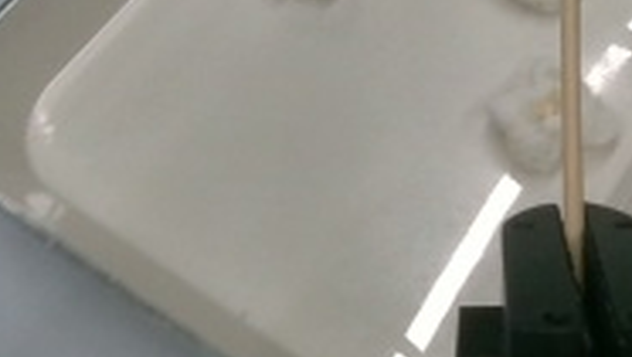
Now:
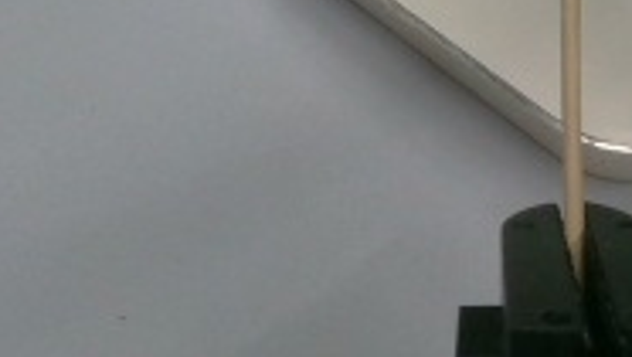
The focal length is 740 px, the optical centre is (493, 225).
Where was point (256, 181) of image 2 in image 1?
out of view
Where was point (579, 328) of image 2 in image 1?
on the gripper
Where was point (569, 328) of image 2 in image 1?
on the gripper
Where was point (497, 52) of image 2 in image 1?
[283, 277]
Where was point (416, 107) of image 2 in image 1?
out of view
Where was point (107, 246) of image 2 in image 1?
out of view
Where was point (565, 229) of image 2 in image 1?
on the gripper
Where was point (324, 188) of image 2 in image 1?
out of view
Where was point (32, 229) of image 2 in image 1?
out of view
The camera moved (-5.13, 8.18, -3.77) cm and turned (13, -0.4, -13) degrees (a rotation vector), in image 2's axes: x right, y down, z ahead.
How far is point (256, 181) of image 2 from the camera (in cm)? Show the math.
Match in image 1: out of view, so can't triangulate
Depth ≈ 16.6 cm
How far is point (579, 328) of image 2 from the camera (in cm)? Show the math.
Match in image 1: it moves with the camera, so can't triangulate
Depth ≈ 7.7 cm
